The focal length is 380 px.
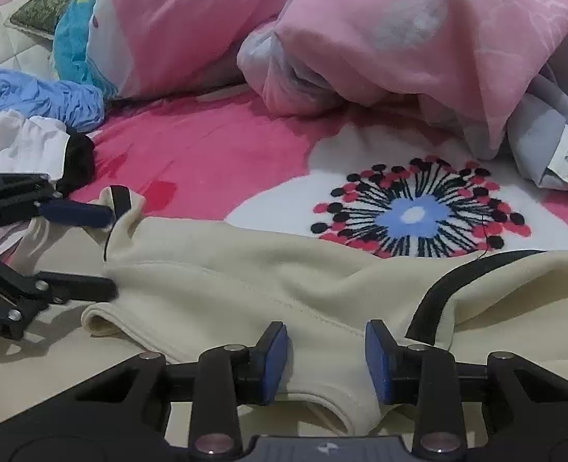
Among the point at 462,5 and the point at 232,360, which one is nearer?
the point at 232,360

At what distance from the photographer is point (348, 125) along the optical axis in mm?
317

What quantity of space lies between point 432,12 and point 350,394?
7.50 inches

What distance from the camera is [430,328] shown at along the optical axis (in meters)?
0.115

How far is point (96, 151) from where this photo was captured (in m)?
0.470

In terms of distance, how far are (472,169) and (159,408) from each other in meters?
0.229

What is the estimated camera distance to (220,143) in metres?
0.368

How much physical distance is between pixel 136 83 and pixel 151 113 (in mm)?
52

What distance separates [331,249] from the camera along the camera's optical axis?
0.168m

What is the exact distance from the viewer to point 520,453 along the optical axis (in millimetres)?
45

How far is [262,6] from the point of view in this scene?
36.6 centimetres

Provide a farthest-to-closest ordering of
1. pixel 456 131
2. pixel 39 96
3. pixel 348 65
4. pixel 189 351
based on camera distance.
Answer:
pixel 39 96 → pixel 456 131 → pixel 348 65 → pixel 189 351

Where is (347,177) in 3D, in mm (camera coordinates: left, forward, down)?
(-43, 263, -36)

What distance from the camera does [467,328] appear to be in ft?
0.382

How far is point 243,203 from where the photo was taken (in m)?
0.272

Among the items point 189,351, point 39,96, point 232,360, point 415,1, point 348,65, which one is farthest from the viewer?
point 39,96

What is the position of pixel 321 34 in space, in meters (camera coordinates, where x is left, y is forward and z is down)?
(-0.019, 0.207, -0.115)

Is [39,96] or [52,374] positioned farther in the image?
[39,96]

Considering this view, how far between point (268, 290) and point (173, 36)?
1.260ft

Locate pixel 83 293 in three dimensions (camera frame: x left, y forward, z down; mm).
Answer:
(102, 175, 30)

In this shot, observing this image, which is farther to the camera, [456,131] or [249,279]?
[456,131]

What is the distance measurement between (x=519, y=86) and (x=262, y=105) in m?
0.294
